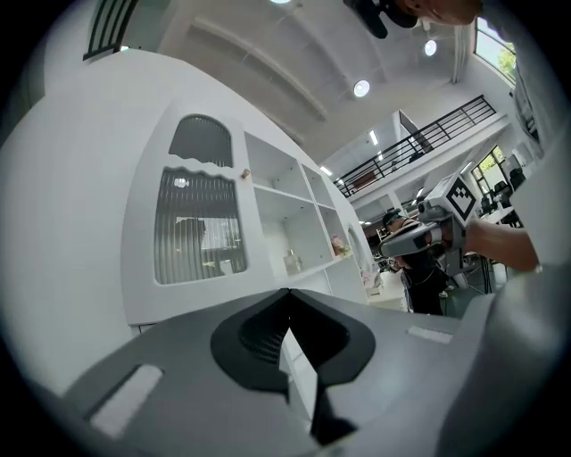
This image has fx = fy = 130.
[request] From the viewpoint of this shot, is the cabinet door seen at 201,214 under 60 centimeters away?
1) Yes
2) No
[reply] 1
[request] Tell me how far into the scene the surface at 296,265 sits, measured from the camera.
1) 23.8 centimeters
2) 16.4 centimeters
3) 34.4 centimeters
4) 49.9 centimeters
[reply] 4
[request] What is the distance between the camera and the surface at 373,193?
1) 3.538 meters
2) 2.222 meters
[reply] 1
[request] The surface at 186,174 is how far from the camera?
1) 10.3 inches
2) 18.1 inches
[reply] 1
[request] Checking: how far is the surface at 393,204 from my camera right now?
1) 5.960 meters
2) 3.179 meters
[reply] 2
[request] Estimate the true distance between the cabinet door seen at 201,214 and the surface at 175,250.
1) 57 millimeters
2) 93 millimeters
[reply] 2
